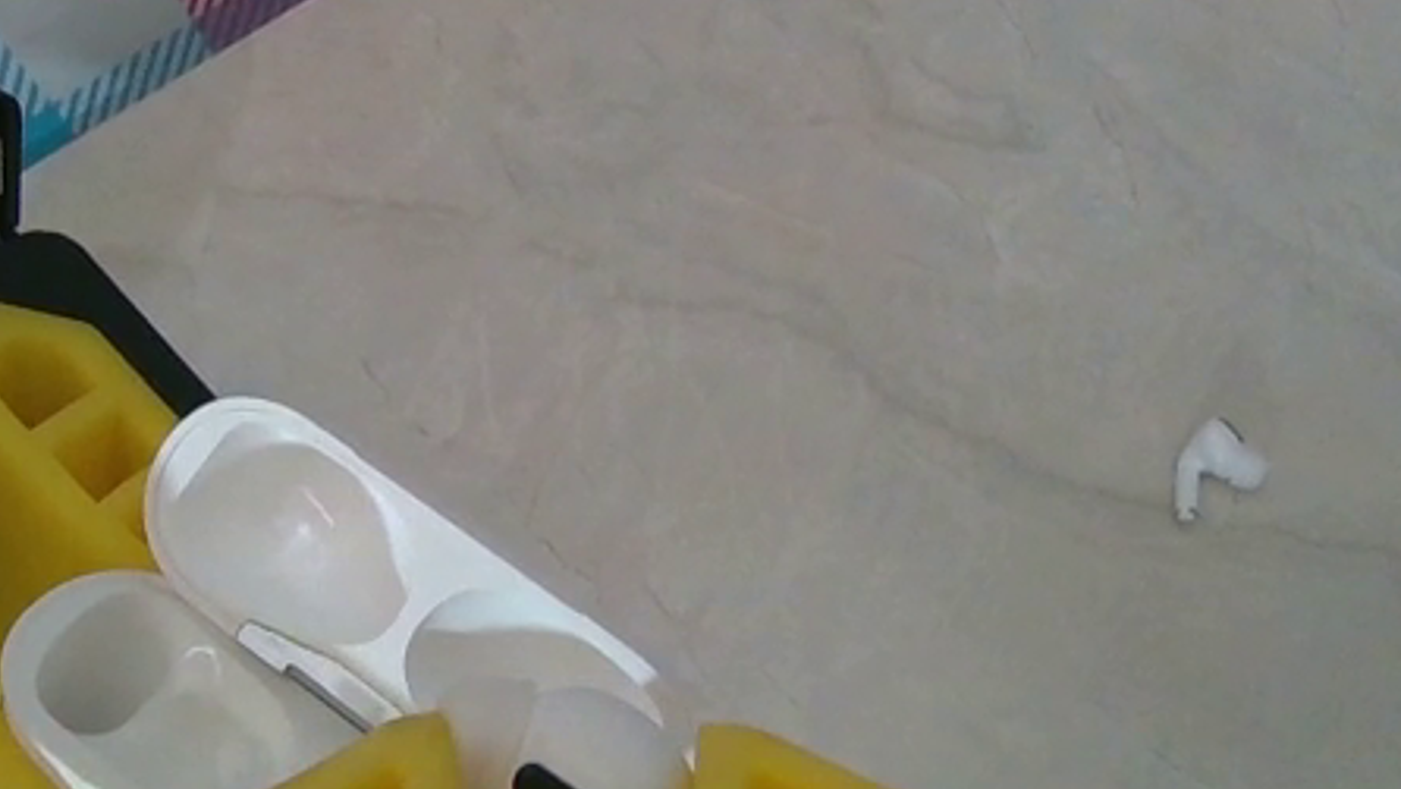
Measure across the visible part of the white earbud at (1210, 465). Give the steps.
Real span: about 2.3 cm
Edges: (1175, 482), (1249, 447)
Apparent span = sqrt((1249 - 1175)^2 + (482 - 447)^2) = 82 px
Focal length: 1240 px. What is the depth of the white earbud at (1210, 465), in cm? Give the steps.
Distance = focal length * real span / apparent span = 1240 * 2.3 / 82 = 34.8 cm
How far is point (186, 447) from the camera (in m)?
0.120
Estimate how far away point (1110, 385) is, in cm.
40.2
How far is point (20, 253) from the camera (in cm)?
14.2
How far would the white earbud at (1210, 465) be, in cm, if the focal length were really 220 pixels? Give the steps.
Distance = focal length * real span / apparent span = 220 * 2.3 / 82 = 6.2 cm
